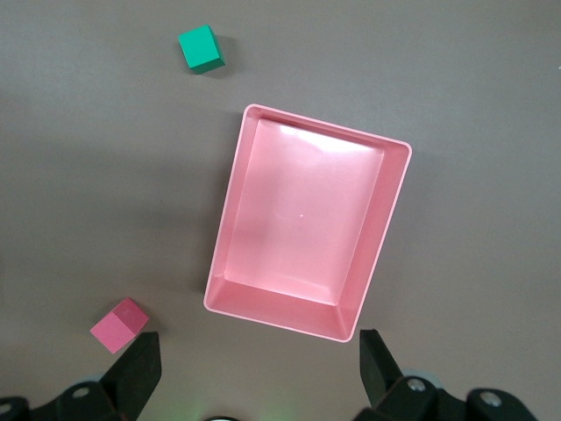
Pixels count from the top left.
Seen from the camera, the pink plastic bin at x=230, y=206 lies at a depth of 52.5 centimetres.
To aim the arm at the pink plastic bin, jog it 6.7 centimetres to the left and 2.6 centimetres up.
